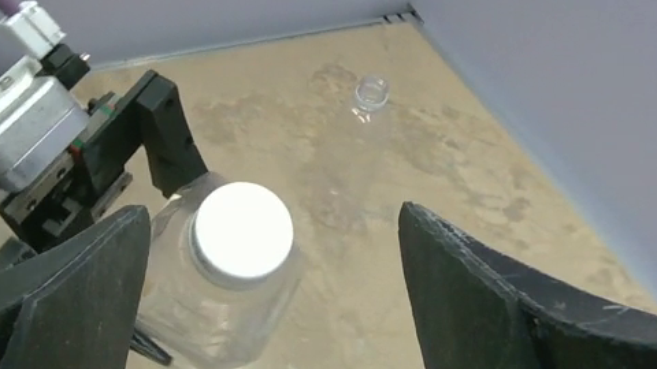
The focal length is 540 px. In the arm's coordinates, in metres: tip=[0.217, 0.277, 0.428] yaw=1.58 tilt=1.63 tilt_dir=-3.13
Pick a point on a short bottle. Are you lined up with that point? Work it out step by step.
Short bottle: pixel (226, 261)
Going straight down, the gripper lands: below the picture
Gap right in the picture ≈ -0.012 m
Gap up in the picture ≈ 0.015 m
Picture right, in the arm's axes = (cos(yaw), sin(yaw)) = (cos(1.58), sin(1.58)) = (-0.009, 1.000)
Picture up, in the arm's axes = (-sin(yaw), cos(yaw)) = (-1.000, -0.009)
Move = gap right × picture right + gap up × picture up = -0.012 × (-0.009, 1.000) + 0.015 × (-1.000, -0.009) = (-0.015, -0.012) m
New position = tip + move = (0.217, 0.277) + (-0.015, -0.012) = (0.202, 0.265) m
Length of the move = √((-0.015)² + (-0.012)²) = 0.019 m
Lined up (within 0.02 m)? 0.019 < 0.02, so yes
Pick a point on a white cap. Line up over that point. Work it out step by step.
White cap: pixel (244, 230)
Going straight down, the gripper lands: below the picture
Gap right in the picture ≈ -0.006 m
Gap up in the picture ≈ 0.027 m
Picture right, in the arm's axes = (cos(yaw), sin(yaw)) = (cos(1.58), sin(1.58)) = (-0.009, 1.000)
Picture up, in the arm's axes = (-sin(yaw), cos(yaw)) = (-1.000, -0.009)
Move = gap right × picture right + gap up × picture up = -0.006 × (-0.009, 1.000) + 0.027 × (-1.000, -0.009) = (-0.027, -0.006) m
New position = tip + move = (0.217, 0.277) + (-0.027, -0.006) = (0.190, 0.271) m
Length of the move = √((-0.027)² + (-0.006)²) = 0.028 m
Lined up already (within 0.02 m)? 0.028 ≥ 0.02, so no
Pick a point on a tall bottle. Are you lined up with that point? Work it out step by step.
Tall bottle: pixel (353, 142)
Going straight down, the gripper lands: below the picture
Gap right in the picture ≈ 0.108 m
Gap up in the picture ≈ 0.290 m
Picture right, in the arm's axes = (cos(yaw), sin(yaw)) = (cos(1.58), sin(1.58)) = (-0.009, 1.000)
Picture up, in the arm's axes = (-sin(yaw), cos(yaw)) = (-1.000, -0.009)
Move = gap right × picture right + gap up × picture up = 0.108 × (-0.009, 1.000) + 0.290 × (-1.000, -0.009) = (-0.291, 0.105) m
New position = tip + move = (0.217, 0.277) + (-0.291, 0.105) = (-0.074, 0.382) m
Length of the move = √((-0.291)² + 0.105²) = 0.309 m
Lined up (within 0.02 m)? 0.309 ≥ 0.02, so no
